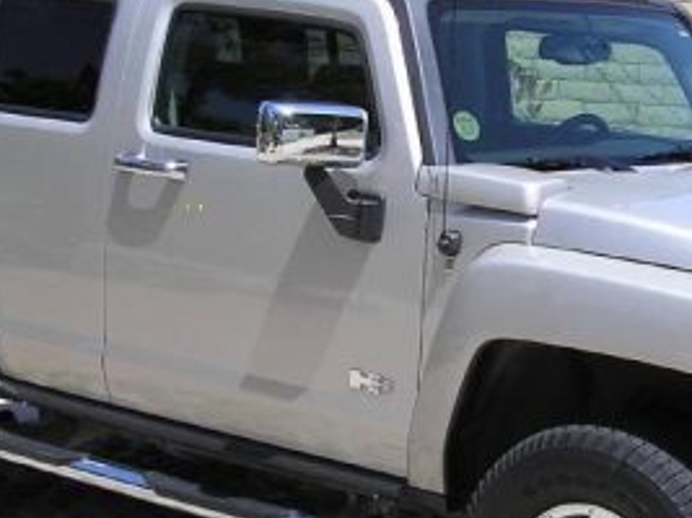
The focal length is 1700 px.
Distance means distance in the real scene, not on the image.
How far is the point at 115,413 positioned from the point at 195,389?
1.37 feet

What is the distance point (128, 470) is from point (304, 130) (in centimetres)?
142

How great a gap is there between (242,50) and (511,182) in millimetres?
1117

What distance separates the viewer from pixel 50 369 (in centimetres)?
545

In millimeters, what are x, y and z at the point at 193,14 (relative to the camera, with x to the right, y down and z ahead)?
(-453, -731, 5167)

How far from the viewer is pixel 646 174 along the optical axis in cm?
471

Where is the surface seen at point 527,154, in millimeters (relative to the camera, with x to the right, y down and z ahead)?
(502, -291, 4700)

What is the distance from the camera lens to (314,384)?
4714 mm

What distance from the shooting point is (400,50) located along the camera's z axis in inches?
182

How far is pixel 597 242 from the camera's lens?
415cm

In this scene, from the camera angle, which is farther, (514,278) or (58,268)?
(58,268)

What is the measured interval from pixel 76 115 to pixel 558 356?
6.09 ft

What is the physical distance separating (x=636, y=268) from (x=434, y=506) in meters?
0.92

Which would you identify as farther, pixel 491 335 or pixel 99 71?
pixel 99 71

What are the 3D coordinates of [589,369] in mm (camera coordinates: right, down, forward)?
(632, 286, 4386)

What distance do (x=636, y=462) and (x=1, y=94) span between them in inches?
105

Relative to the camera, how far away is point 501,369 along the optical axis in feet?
14.4

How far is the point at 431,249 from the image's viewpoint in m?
4.45

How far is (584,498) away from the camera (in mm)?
4046

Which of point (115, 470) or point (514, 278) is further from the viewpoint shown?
point (115, 470)

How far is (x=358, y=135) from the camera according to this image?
4.46 metres
